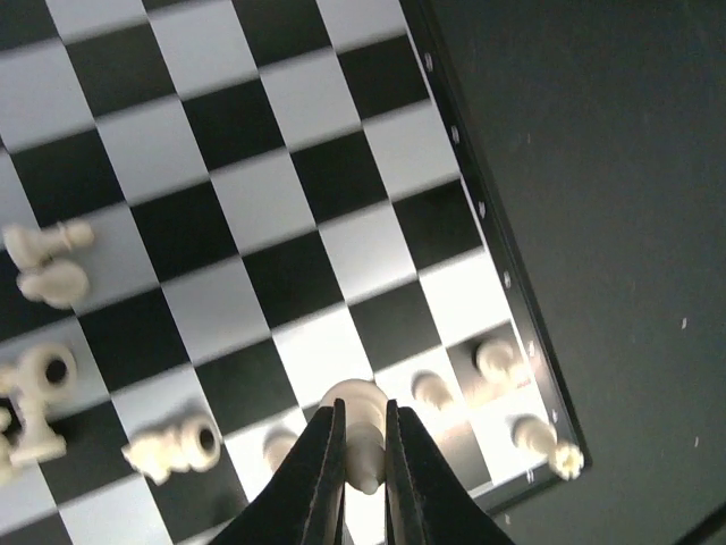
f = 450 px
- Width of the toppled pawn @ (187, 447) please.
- 0.016 metres
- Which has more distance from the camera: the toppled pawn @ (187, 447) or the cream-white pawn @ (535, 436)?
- The cream-white pawn
